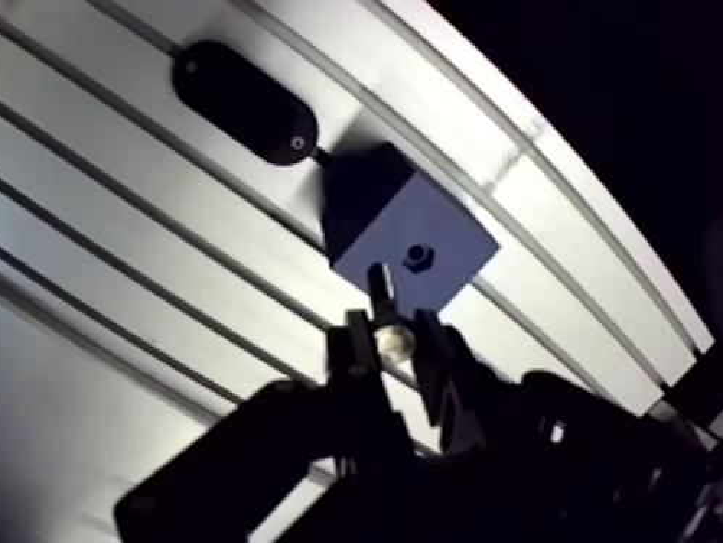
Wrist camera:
Say the depth of the blue block at pixel column 386, row 217. Give it in centimetres.
Answer:
31.0 cm.
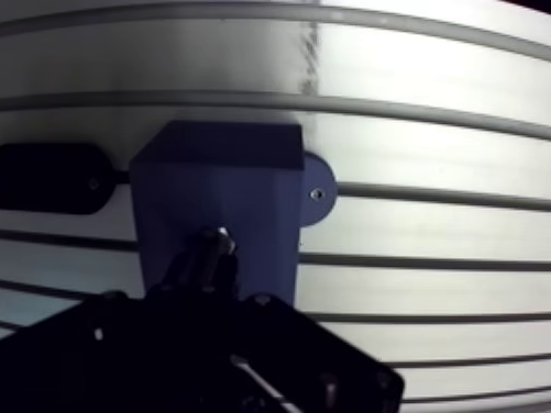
Say the depth of the point at column 212, row 68. Give it in centimetres.
Answer:
21.8 cm.
